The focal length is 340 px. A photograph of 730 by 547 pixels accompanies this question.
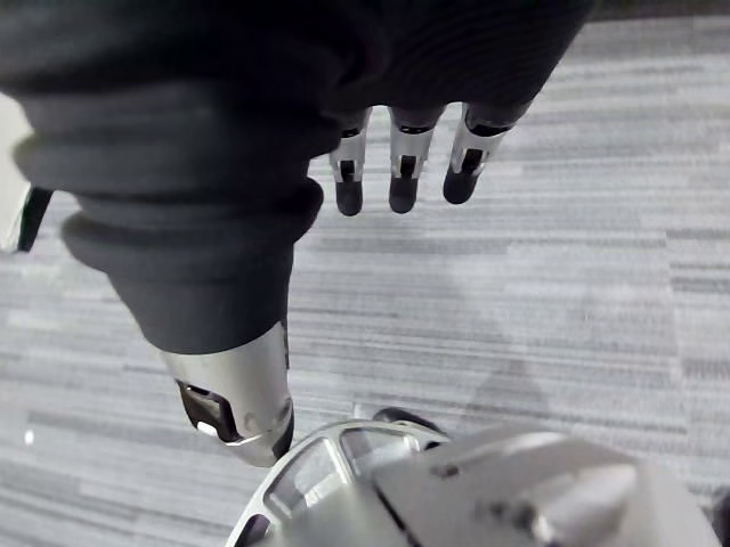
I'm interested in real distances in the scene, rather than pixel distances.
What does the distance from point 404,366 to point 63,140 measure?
0.562m

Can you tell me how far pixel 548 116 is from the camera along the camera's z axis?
26.41 inches

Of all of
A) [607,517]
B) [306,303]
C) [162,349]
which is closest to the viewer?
[162,349]

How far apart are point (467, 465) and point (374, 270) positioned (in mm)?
546

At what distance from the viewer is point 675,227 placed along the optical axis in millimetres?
549

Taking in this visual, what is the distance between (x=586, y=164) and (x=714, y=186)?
0.194m

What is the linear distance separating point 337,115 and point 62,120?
40 millimetres

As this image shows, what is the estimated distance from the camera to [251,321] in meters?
0.066

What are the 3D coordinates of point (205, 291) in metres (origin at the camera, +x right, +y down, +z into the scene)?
(-0.026, 0.001, 0.060)

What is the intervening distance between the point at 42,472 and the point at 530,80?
100.3 centimetres

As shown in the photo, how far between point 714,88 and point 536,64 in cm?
87.7

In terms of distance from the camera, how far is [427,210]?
0.663m

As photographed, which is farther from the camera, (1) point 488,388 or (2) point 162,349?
(1) point 488,388

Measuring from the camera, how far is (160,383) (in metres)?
0.684

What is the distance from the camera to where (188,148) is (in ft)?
0.151

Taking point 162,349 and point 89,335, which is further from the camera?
point 89,335

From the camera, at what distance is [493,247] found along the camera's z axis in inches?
23.88

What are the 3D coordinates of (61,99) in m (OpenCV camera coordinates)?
(-0.038, -0.024, 0.044)

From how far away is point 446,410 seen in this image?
537 millimetres

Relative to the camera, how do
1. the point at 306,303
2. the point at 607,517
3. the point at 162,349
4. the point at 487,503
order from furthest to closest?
1. the point at 306,303
2. the point at 607,517
3. the point at 487,503
4. the point at 162,349

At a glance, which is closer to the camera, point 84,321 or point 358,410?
point 358,410

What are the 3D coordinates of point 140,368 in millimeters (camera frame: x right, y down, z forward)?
(-444, 168, 707)

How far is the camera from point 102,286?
2.646 feet
